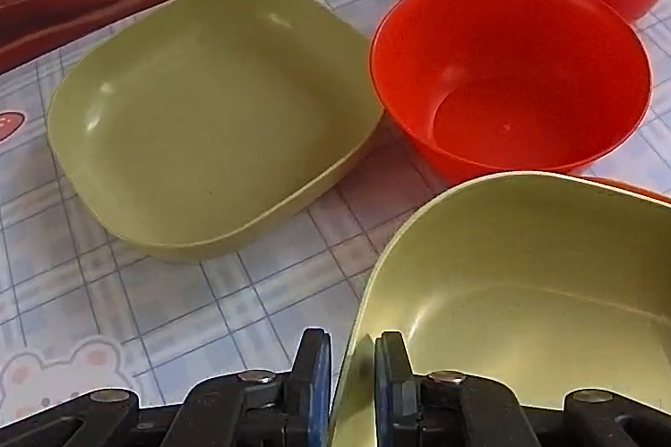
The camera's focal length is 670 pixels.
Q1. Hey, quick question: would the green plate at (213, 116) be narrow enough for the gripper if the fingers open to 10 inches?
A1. Yes

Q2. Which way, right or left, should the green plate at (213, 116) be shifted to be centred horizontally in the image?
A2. right

